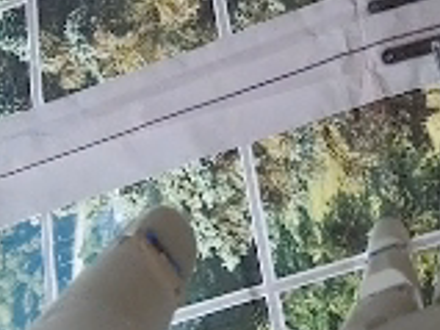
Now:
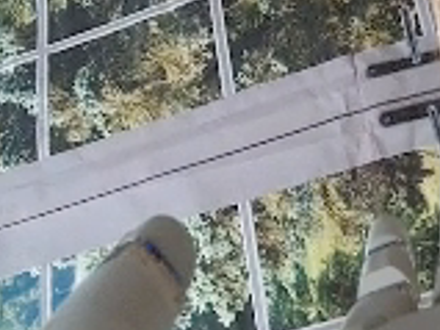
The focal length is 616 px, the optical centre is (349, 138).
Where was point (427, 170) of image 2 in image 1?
[432, 108]
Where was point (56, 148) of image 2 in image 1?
[50, 95]
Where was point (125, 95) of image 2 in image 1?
[118, 39]
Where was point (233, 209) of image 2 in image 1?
[233, 153]
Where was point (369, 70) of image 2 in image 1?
[370, 6]
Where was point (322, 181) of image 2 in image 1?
[324, 122]
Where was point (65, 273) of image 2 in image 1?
[66, 221]
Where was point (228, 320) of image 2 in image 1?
[232, 264]
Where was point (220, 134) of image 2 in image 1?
[217, 77]
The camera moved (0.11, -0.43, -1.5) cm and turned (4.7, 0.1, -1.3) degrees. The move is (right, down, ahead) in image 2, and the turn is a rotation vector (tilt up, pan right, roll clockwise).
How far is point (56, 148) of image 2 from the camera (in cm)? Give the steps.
Match in image 1: (50, 95)
Lens distortion: small
Without the rotation = (50, 95) rotated by (-4.7, -0.1, 1.3) degrees = (50, 139)
Parallax in y = 139 − 148 = -9 px, too small to triangulate
Depth by eye ≈ 61.8 cm
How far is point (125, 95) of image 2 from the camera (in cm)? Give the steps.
Match in image 1: (118, 39)
Lens distortion: small, but non-square pixels can throw off triangulation
Depth by eye ≈ 62.2 cm
